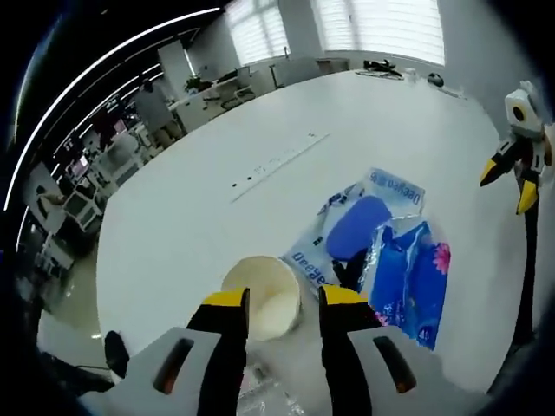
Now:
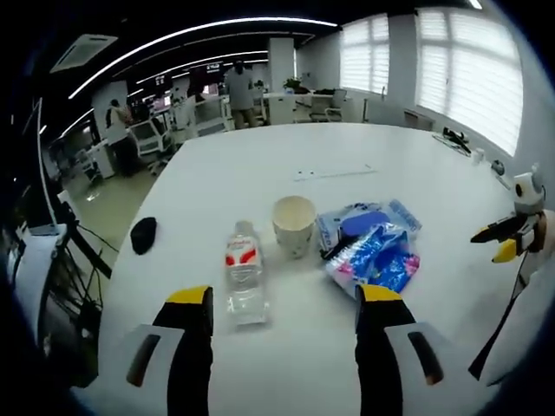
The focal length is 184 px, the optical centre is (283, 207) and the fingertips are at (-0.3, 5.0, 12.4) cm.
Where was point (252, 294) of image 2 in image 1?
[261, 402]
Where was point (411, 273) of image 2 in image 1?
[445, 269]
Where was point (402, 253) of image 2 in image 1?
[428, 249]
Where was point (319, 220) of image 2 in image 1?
[298, 259]
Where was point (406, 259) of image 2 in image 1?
[434, 254]
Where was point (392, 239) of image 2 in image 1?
[413, 243]
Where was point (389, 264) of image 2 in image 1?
[420, 275]
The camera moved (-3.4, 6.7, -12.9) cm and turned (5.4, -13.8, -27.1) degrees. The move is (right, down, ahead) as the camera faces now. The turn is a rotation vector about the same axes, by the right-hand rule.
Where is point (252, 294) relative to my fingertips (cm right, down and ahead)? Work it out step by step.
Same point in image 1: (261, 402)
Lens distortion: too large to triangulate
Depth ≈ 20.8 cm
Right of the camera ≈ -3.8 cm
Down from the camera ≈ 10.8 cm
Offset = (right, down, depth) - fingertips = (-3.8, 10.8, 20.8) - (-0.3, 5.0, 12.4) = (-3.5, 5.8, 8.4) cm
Is that point where the fingertips would close? no
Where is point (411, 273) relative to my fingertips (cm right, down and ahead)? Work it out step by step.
Same point in image 1: (445, 269)
Lens distortion: too large to triangulate
Depth ≈ 22.0 cm
Right of the camera ≈ 19.7 cm
Down from the camera ≈ 10.2 cm
Offset = (right, down, depth) - fingertips = (19.7, 10.2, 22.0) - (-0.3, 5.0, 12.4) = (20.0, 5.2, 9.6) cm
Is that point where the fingertips would close? no
